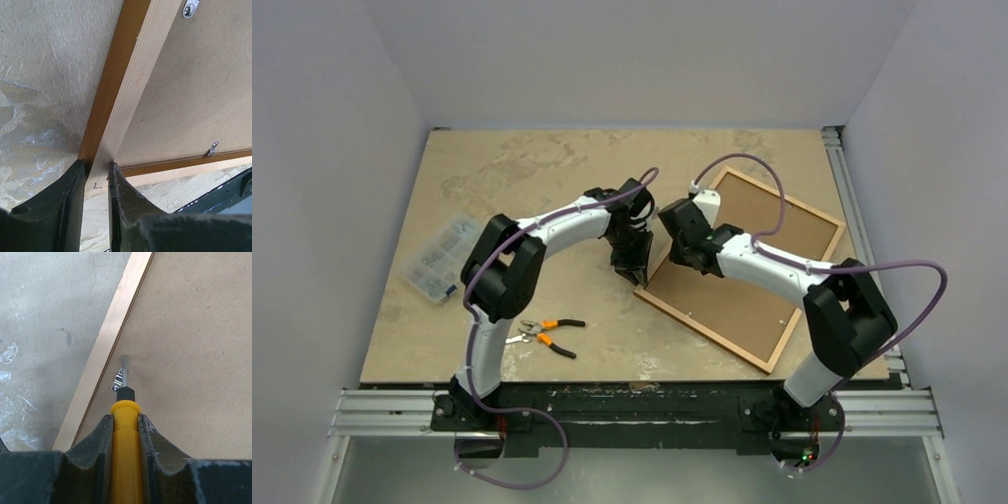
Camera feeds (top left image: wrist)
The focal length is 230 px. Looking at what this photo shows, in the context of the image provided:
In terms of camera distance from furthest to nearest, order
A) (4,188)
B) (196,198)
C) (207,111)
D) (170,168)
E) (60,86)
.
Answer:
(196,198) → (170,168) → (207,111) → (4,188) → (60,86)

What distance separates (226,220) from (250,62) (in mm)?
154

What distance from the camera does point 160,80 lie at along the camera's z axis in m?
0.132

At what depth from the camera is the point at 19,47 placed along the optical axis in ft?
0.305

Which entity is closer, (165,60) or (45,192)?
(45,192)

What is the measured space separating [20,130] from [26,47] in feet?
0.154

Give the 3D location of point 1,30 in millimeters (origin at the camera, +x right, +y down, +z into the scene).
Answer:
(-50, -38, 86)

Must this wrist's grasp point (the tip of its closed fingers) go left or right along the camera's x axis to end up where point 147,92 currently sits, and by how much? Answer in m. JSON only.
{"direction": "right", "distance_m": 0.032}

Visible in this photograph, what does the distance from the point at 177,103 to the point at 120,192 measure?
82 millimetres

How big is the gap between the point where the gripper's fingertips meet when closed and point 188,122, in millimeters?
76

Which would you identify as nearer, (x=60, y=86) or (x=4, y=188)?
(x=60, y=86)

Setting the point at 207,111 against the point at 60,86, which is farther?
the point at 207,111

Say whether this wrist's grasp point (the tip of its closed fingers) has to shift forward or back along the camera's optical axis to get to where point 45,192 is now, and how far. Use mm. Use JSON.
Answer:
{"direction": "back", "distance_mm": 60}

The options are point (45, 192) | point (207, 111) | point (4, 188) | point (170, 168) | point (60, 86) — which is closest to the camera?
point (45, 192)

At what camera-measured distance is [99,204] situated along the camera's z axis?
0.703ft

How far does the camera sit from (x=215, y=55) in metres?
0.139

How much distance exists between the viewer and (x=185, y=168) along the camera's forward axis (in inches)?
8.03

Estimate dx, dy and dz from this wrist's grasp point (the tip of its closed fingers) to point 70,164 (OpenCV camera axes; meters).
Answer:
(-0.020, 0.001, 0.010)

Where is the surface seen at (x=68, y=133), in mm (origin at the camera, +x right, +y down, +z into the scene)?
(-36, 5, 137)

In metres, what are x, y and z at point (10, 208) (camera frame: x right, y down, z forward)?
(-0.085, 0.060, 0.158)

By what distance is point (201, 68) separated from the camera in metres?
0.141

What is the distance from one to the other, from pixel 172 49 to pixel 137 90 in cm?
3.0

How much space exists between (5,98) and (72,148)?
56mm

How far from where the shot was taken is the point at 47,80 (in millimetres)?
109

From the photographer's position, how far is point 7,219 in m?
0.035

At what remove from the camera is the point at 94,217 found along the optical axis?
8.91 inches

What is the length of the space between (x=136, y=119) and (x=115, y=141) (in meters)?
0.023
